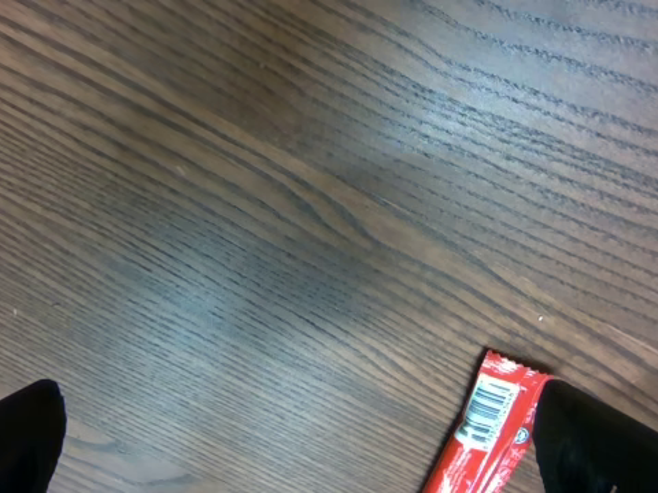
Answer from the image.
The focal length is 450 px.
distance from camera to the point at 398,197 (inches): 6
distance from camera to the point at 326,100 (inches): 6
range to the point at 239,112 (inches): 6
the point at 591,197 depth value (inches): 6
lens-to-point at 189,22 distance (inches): 6
